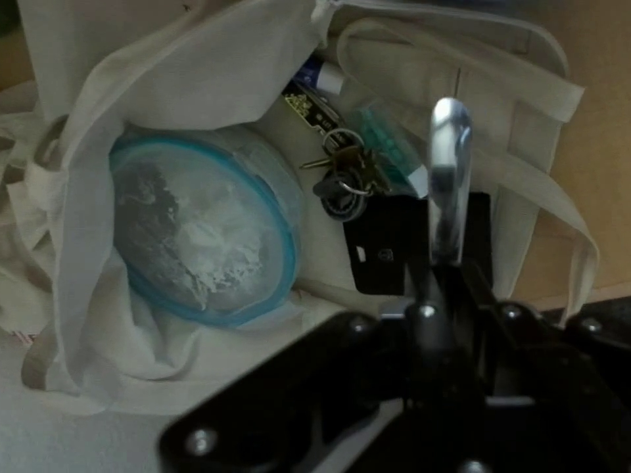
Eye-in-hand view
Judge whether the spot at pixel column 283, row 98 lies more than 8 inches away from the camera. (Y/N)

Y

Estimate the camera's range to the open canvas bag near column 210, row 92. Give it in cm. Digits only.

28.8

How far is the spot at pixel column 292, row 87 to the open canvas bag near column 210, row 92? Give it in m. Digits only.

0.078

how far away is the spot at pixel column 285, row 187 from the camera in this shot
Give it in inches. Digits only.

13.2

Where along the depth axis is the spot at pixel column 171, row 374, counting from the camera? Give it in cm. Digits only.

39.6

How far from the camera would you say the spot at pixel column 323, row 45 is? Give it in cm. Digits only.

32.7

